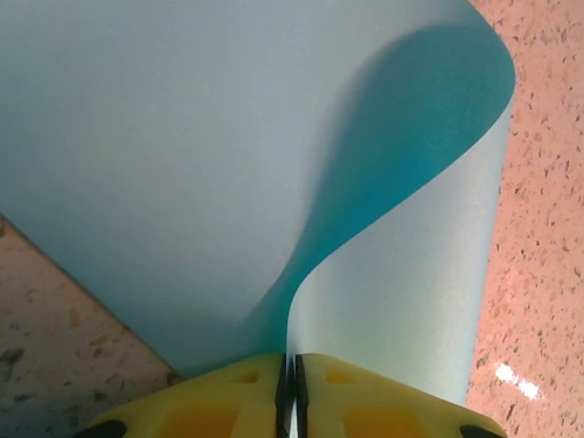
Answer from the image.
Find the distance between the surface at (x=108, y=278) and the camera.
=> Around 7.3 centimeters
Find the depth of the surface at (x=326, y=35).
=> Around 8.8 centimeters
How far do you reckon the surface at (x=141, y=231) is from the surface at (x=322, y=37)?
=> Around 5.0 centimeters
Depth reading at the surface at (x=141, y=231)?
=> Around 7.5 centimeters
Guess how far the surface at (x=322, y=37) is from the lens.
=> Around 8.8 centimeters
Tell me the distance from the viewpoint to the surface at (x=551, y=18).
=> Around 13.3 centimeters
